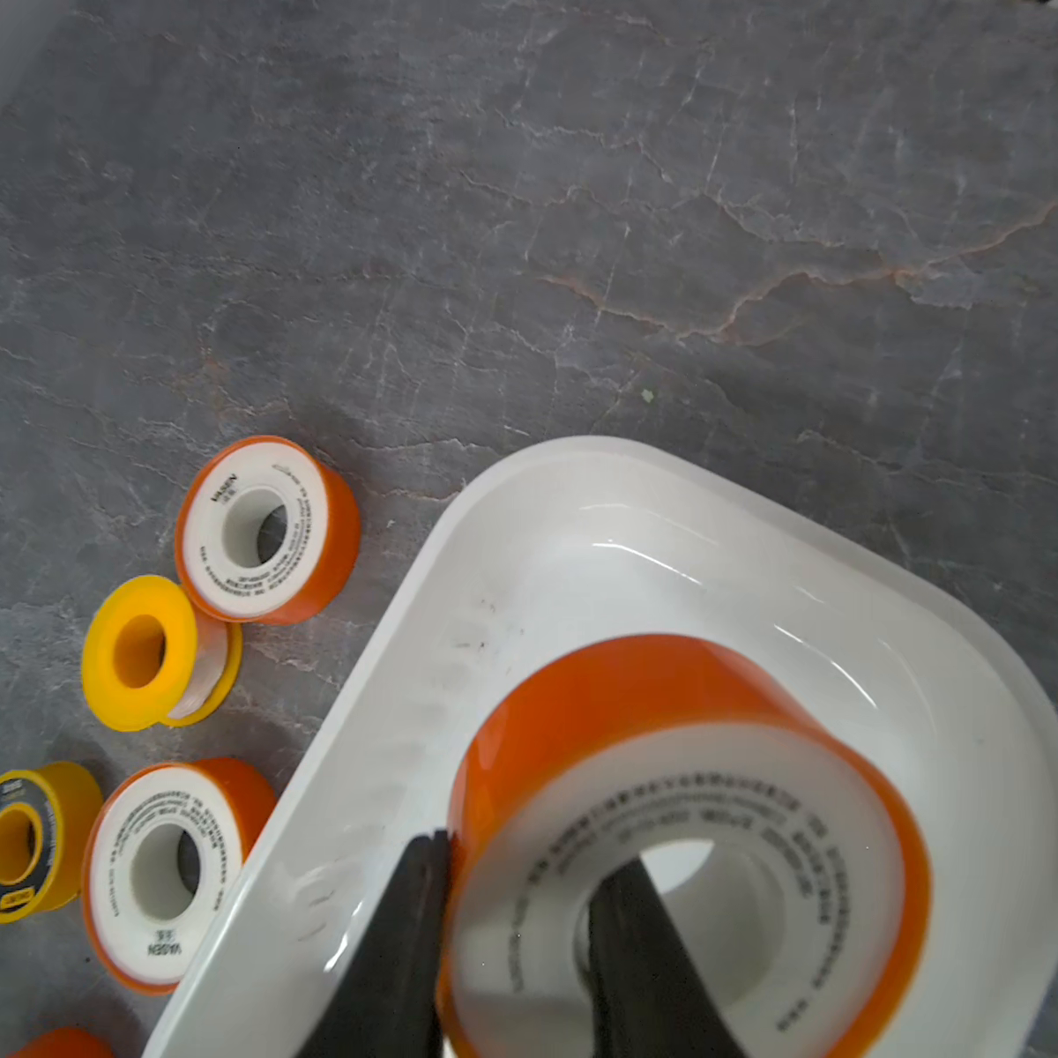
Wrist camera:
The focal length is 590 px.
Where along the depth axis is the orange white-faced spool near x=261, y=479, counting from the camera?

The camera is 242 mm from the orange white-faced spool near x=261, y=479.

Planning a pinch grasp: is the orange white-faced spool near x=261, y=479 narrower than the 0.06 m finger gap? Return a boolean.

False

